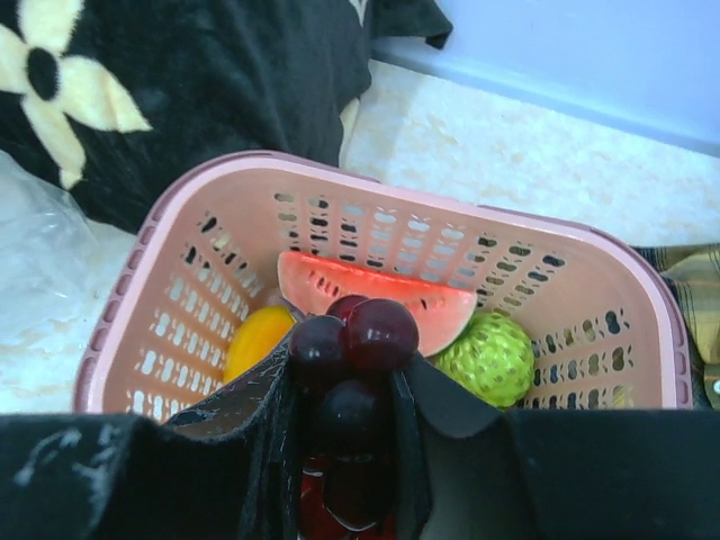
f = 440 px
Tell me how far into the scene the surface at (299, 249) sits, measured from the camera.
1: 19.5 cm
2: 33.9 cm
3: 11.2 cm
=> 2
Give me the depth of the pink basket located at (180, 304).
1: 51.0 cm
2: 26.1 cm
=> 2
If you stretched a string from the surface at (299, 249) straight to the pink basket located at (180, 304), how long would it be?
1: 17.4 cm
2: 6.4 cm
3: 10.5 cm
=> 3
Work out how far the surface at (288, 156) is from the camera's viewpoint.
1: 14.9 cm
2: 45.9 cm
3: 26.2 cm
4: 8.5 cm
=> 3
